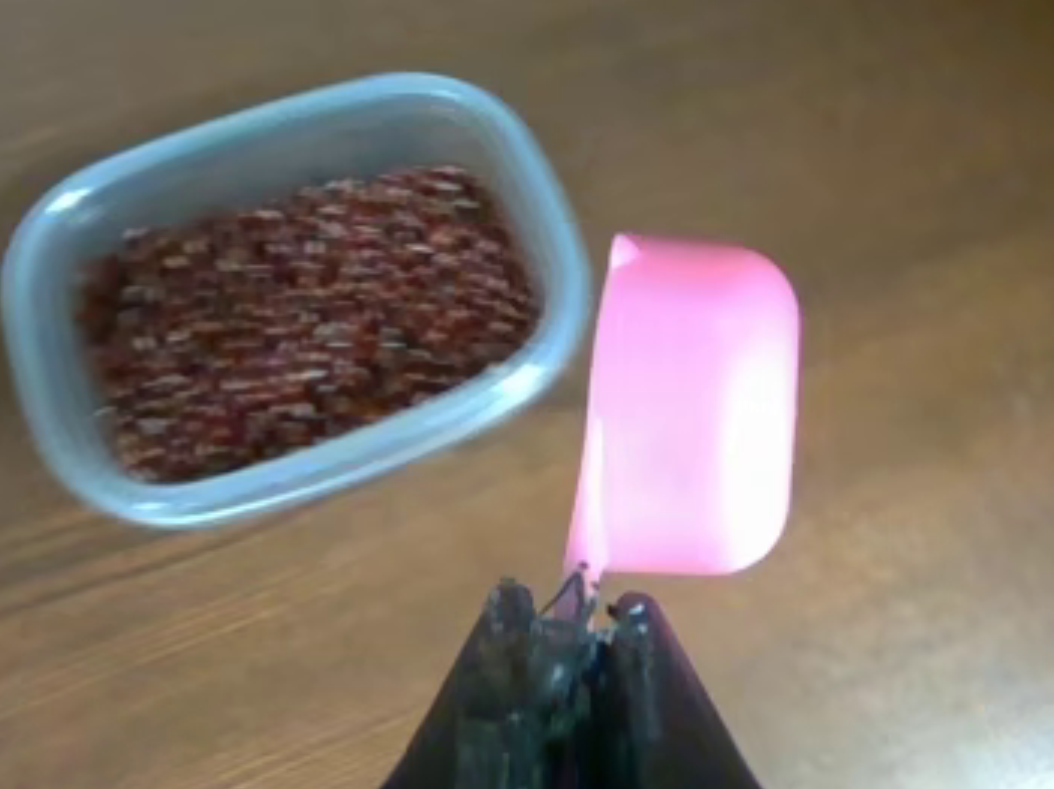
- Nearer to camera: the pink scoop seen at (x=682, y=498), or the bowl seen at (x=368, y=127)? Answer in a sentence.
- Between the pink scoop seen at (x=682, y=498) and the bowl seen at (x=368, y=127), the one closer to the camera is the pink scoop.
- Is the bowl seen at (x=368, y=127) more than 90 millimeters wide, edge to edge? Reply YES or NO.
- YES
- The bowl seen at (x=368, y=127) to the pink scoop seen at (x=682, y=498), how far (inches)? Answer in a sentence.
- The bowl seen at (x=368, y=127) and the pink scoop seen at (x=682, y=498) are 9.7 inches apart.
